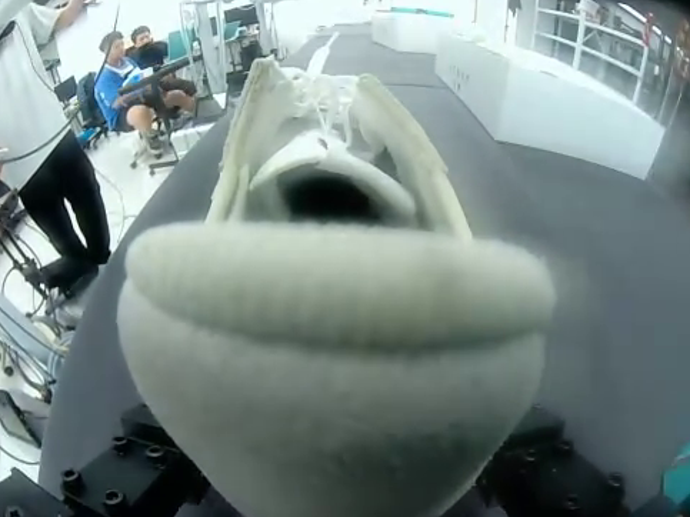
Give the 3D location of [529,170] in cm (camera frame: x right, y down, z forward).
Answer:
(18.6, -9.3, 25.7)

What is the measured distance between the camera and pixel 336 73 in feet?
1.758

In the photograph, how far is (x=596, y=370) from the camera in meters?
0.117

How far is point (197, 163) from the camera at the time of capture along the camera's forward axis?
290mm

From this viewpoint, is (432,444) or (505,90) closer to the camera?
(432,444)

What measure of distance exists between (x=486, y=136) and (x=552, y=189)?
11.1cm

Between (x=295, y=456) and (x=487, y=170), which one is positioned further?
(x=487, y=170)

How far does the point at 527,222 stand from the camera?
0.202 meters

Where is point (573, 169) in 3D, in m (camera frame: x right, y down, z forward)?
(0.267, -0.110, 0.268)

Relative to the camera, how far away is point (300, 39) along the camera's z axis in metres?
3.095

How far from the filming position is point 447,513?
0.084 m

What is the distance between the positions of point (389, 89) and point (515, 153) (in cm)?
25.3

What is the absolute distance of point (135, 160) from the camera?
2137mm

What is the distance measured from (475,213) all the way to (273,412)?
208 millimetres

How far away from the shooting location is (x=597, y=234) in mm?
193

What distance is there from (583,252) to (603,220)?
7.4cm

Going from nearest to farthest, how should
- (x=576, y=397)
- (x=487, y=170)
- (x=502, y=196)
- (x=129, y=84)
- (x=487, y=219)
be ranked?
(x=576, y=397)
(x=487, y=219)
(x=502, y=196)
(x=487, y=170)
(x=129, y=84)

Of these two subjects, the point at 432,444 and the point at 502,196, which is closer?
the point at 432,444

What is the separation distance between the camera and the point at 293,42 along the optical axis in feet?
10.207

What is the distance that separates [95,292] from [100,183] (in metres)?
2.805

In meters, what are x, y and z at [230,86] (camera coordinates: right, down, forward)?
(-0.883, -1.352, 1.954)

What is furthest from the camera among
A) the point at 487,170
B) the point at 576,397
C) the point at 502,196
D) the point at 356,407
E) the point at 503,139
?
the point at 503,139

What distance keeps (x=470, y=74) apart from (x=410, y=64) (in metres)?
0.330
